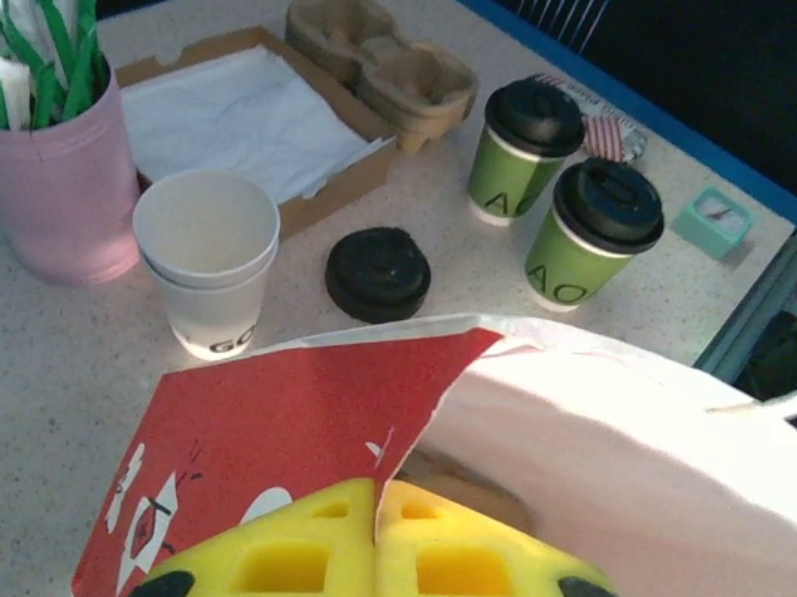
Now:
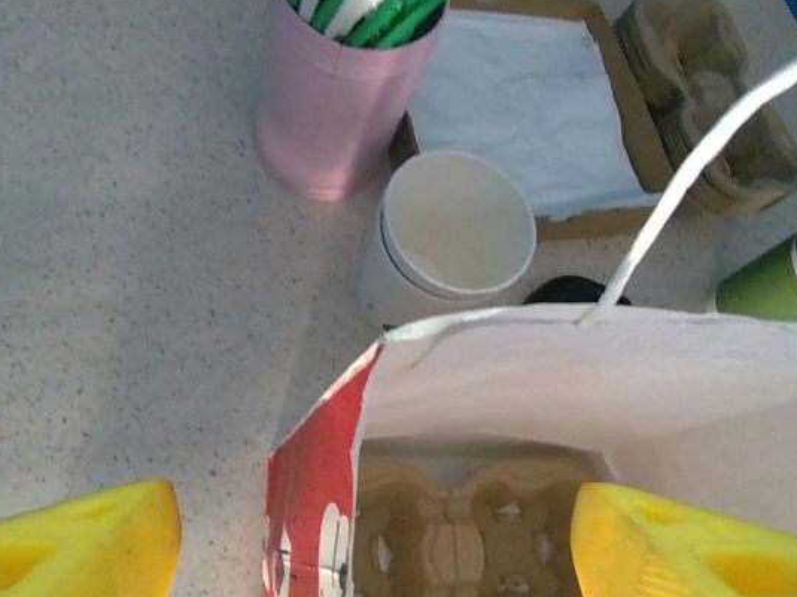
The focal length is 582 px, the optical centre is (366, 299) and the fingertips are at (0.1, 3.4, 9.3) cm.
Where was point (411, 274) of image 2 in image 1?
[193, 281]
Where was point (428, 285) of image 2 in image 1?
[210, 281]
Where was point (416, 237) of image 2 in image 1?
[183, 251]
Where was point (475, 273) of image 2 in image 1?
[244, 251]
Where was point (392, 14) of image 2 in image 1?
[56, 82]
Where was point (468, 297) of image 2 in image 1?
[245, 271]
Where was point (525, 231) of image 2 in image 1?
[265, 201]
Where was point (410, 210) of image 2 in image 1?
[167, 235]
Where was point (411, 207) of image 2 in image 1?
[167, 233]
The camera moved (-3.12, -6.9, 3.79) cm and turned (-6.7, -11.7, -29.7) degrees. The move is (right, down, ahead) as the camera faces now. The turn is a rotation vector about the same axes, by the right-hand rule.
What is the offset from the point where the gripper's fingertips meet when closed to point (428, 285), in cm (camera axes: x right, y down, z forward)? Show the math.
Same point in image 1: (210, 281)
Lens distortion: small
With the camera's turn undone = (210, 281) rotated by (6.7, 11.7, 29.7) degrees = (372, 172)
Disparity in y = 172 - 285 = -113 px
Pixels from centre = 172 - 299 = -127 px
Depth = (focal length × move down - pixels from centre × move ahead) / disparity = (582 × (-6.9) - (-127) × 3.79) / (-113) = (-4015.8 - (-481.33)) / (-113) = -3534.47 / (-113) = 31.3 cm
Right of the camera = (x - centre x) × depth / focal length = (428 - 366) × 31.3 / 582 = 3.3 cm
Down from the camera = (y - centre y) × depth / focal length = (285 - 299) × 31.3 / 582 = -0.8 cm
From the fingertips = (right, down, depth) - fingertips = (3.3, -0.8, 31.3) - (0.1, 3.4, 9.3) = (3.2, -4.2, 22.0) cm
Between the fingers? no
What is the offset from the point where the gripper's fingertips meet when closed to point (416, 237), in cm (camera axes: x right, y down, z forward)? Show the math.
Same point in image 1: (183, 251)
Lens distortion: small
With the camera's turn undone = (183, 251) rotated by (6.7, 11.7, 29.7) degrees = (363, 133)
Disparity in y = 133 - 237 = -104 px
Pixels from centre = 133 - 299 = -166 px
Depth = (focal length × move down - pixels from centre × move ahead) / disparity = (582 × (-6.9) - (-166) × 3.79) / (-104) = (-4015.8 - (-629.14)) / (-104) = -3386.66 / (-104) = 32.6 cm
Right of the camera = (x - centre x) × depth / focal length = (416 - 366) × 32.6 / 582 = 2.8 cm
Down from the camera = (y - centre y) × depth / focal length = (237 - 299) × 32.6 / 582 = -3.5 cm
From the fingertips = (right, down, depth) - fingertips = (2.8, -3.5, 32.6) - (0.1, 3.4, 9.3) = (2.7, -6.9, 23.3) cm
Between the fingers? no
